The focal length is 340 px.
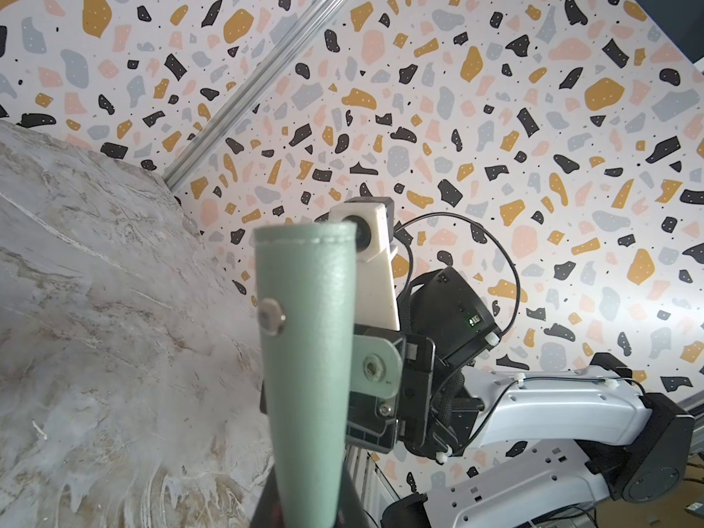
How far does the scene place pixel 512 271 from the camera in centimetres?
75.4

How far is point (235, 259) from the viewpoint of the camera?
0.808 m

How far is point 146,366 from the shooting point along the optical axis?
0.377 m

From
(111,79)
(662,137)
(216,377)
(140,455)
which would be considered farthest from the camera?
(662,137)

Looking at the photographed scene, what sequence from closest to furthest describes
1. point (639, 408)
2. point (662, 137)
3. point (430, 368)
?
point (430, 368) → point (639, 408) → point (662, 137)

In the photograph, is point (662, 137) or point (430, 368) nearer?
point (430, 368)

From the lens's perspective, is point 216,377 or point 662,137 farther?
point 662,137

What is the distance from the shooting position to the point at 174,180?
785 millimetres

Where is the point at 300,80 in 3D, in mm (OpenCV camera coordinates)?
(-120, -371, 771)

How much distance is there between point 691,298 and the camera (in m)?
0.709

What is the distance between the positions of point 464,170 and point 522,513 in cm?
56.9

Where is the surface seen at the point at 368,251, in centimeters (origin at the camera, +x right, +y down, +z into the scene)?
(0.8, -0.6, 21.3)

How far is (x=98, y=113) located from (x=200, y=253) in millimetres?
282

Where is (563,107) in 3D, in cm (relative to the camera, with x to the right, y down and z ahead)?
(39.7, -27.6, 74.5)

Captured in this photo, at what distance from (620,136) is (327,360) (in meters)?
0.872

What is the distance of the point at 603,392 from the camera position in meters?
0.375

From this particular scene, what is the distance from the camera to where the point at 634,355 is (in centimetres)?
72.1

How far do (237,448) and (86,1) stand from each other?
583mm

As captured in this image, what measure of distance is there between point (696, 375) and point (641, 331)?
10.6 cm

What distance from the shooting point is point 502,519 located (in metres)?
0.409

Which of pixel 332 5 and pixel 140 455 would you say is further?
pixel 332 5

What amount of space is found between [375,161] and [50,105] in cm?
58.0

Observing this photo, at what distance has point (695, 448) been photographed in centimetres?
66.1
